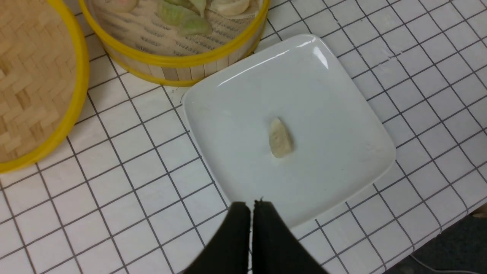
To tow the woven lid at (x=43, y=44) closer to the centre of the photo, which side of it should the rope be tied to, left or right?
right
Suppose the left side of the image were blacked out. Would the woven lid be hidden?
yes
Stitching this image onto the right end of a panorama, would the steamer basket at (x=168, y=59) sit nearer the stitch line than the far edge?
yes
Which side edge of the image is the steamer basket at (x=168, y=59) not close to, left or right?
right
